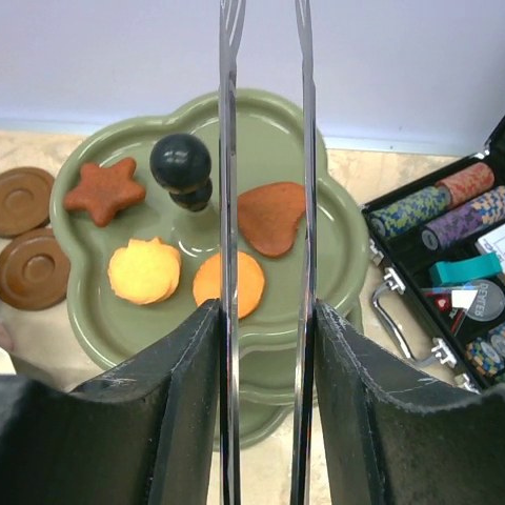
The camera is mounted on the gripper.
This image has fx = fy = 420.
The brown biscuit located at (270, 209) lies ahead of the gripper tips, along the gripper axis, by 102 millimeters.
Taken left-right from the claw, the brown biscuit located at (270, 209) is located 1 millimeter right.
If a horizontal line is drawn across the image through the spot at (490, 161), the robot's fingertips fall below it.
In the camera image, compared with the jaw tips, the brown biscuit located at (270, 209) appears higher.
